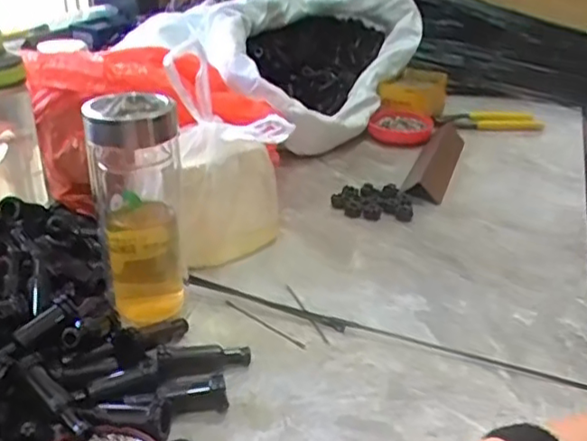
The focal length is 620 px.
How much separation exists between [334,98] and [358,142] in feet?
0.26

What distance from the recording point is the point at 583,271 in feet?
1.88

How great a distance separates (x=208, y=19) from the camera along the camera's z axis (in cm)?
82.9

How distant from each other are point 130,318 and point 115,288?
0.087ft

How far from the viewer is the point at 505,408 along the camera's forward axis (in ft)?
1.41

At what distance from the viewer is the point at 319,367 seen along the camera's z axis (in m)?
0.46

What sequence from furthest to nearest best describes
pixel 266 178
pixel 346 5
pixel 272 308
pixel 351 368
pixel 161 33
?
pixel 346 5, pixel 161 33, pixel 266 178, pixel 272 308, pixel 351 368

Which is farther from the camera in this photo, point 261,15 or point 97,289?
point 261,15

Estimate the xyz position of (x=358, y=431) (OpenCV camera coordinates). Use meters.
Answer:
(0.043, 0.137, 0.406)

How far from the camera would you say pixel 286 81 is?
876 millimetres

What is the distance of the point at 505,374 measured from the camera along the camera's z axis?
1.500 feet

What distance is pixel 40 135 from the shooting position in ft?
2.00

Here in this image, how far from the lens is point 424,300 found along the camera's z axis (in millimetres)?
537

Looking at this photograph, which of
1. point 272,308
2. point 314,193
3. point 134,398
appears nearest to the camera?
point 134,398

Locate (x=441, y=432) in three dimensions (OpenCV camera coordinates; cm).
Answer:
(9.6, 13.8, 40.7)

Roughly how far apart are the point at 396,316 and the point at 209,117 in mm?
243

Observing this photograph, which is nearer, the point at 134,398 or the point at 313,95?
the point at 134,398

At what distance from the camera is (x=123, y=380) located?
0.41m

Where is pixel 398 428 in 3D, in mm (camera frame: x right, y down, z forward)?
(69, 136, 409)

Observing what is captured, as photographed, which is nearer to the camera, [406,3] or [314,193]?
[314,193]

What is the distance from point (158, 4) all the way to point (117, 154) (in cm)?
123.7

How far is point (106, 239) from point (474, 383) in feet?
0.95

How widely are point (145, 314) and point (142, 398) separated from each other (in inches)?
3.79
